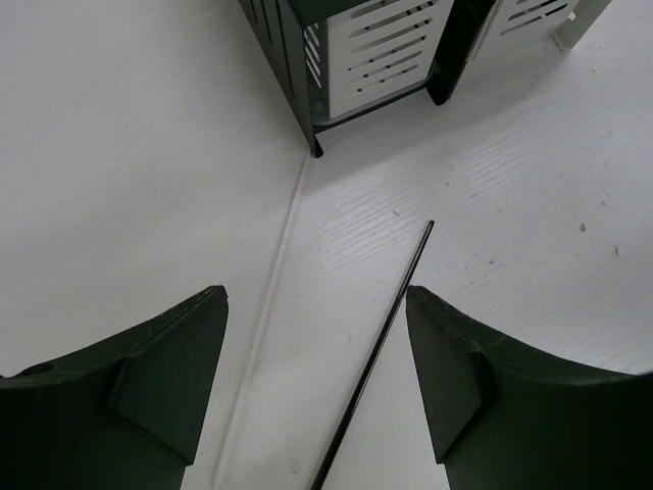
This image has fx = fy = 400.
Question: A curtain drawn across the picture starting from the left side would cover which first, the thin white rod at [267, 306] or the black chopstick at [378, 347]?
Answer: the thin white rod

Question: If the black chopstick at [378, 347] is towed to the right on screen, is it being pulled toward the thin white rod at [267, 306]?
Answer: no

